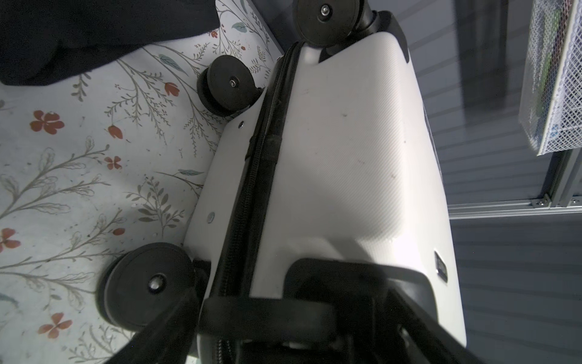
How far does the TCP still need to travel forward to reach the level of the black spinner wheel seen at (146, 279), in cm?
4.3 centimetres
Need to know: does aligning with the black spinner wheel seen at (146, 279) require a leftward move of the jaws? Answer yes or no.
yes
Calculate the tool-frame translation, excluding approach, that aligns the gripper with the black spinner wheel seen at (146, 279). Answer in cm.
left 10.4 centimetres; down 3.9 centimetres
